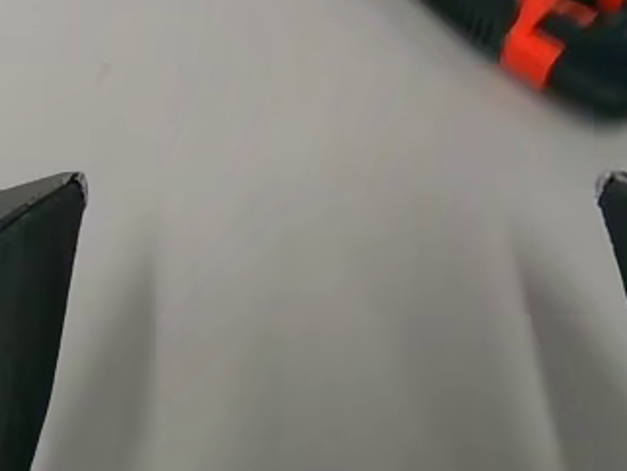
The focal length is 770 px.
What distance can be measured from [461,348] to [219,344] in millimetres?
40

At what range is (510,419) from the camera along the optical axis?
12.4 centimetres

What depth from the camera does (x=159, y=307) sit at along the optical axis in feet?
0.429

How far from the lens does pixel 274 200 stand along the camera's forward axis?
14.4 centimetres

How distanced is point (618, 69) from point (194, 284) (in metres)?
0.096

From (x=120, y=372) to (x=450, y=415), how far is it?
0.052m

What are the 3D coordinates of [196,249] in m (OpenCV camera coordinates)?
(-0.021, 0.002, 0.137)

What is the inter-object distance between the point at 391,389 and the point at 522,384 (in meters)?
0.021

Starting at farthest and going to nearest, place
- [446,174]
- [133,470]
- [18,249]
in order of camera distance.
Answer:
[446,174]
[133,470]
[18,249]

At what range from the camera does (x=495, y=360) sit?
0.129 meters

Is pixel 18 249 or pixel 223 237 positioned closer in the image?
pixel 18 249

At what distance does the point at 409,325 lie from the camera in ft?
0.432

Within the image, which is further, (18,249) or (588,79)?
(588,79)

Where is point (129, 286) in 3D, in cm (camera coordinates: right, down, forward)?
(-3.1, 0.9, 13.2)

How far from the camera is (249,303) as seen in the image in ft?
0.433

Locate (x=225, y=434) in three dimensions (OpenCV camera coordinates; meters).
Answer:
(-0.014, 0.030, 0.121)

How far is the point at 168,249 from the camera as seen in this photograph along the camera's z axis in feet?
0.449

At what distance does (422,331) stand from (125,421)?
0.050 m

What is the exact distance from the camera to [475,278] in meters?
0.137

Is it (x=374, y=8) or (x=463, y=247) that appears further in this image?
(x=374, y=8)

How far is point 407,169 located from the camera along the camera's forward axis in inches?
5.88

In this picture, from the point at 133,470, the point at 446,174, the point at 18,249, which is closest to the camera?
the point at 18,249
